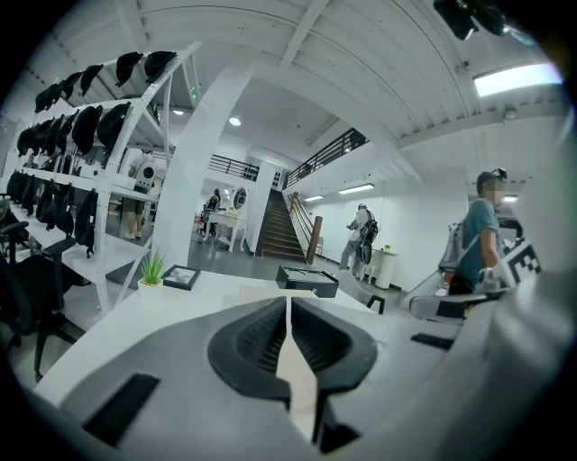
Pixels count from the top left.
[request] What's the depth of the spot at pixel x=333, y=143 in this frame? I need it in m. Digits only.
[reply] 3.753
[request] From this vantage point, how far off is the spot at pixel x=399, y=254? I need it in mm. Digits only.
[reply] 2517
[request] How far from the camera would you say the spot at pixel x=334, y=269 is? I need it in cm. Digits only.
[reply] 349.1
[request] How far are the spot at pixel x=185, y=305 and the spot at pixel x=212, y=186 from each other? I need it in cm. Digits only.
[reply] 691.2
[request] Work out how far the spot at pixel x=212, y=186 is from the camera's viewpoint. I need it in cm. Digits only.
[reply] 587.2
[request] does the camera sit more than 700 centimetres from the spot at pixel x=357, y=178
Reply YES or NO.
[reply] NO
